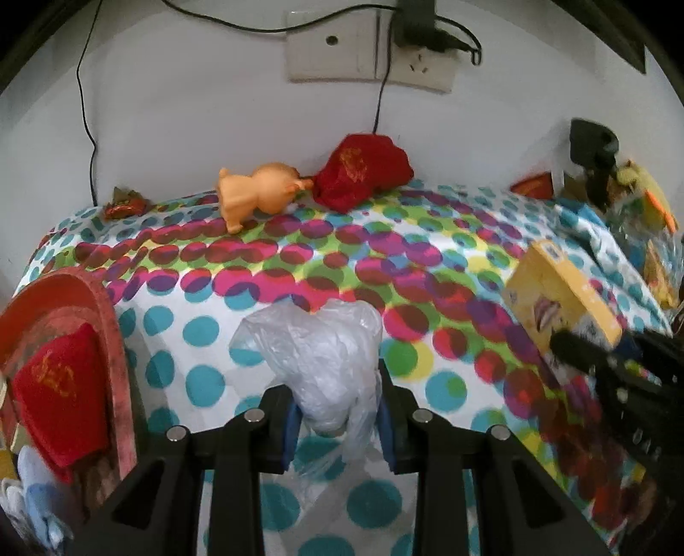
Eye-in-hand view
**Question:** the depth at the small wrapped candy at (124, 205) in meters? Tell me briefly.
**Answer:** The depth is 0.229 metres.

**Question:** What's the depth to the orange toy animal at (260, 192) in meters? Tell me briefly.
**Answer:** The camera is 0.191 metres from the orange toy animal at (260, 192).

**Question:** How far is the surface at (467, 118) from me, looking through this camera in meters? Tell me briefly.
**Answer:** I'd say 0.218 metres.

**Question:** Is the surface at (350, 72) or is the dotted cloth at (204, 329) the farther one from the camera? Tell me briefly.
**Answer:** The surface at (350, 72), it's more distant.

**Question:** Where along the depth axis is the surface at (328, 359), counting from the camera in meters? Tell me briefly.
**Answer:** Roughly 0.086 metres from the viewpoint.

